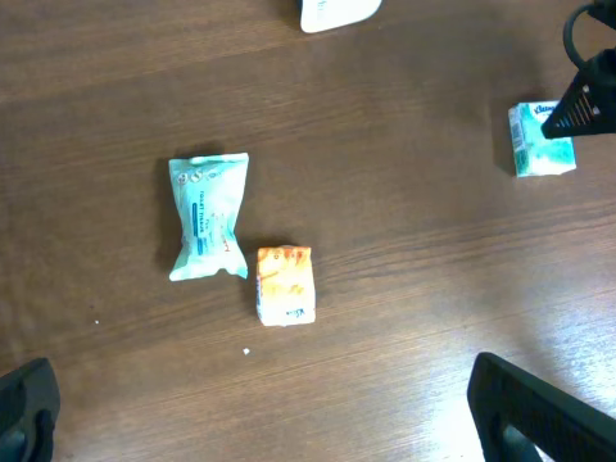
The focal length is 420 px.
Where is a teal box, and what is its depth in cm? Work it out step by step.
Pixel: (543, 155)
Edge pixels: (537, 103), (546, 173)
Size in the image = sqrt((546 - 537)**2 + (173 - 103)**2) = 71 px
Actual size ~ 7.4 cm
Depth = focal length * actual size / size in the image = 420 * 7.4 / 71 = 43.8 cm
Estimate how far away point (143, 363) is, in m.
0.415
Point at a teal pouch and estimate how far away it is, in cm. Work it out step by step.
Pixel: (207, 177)
Edge pixels: (209, 157), (209, 275)
Size in the image = 275 - 157 = 118 px
Actual size ~ 11.4 cm
Depth = focal length * actual size / size in the image = 420 * 11.4 / 118 = 40.6 cm
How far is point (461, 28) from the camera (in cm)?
46.6
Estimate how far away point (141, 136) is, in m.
0.434
